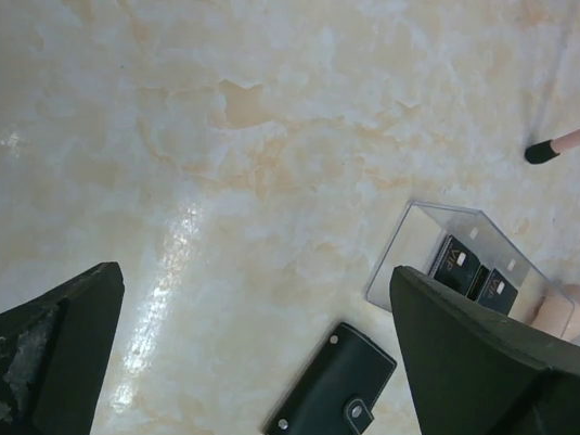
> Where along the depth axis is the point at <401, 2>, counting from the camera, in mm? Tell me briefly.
The range from the camera to the point at <401, 2> is 355 millimeters.
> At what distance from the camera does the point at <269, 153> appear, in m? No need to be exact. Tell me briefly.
From the lens, the point at <269, 153> is about 0.31 meters away.
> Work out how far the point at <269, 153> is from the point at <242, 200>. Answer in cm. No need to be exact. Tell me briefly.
A string stretched from the point at <269, 153> to the point at <242, 200> would measure 4 centimeters.
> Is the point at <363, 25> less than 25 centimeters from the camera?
no
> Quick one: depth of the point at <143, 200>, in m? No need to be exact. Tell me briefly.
Along the camera's viewing axis, the point at <143, 200> is 0.27 meters out.
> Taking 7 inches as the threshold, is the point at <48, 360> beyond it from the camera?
no
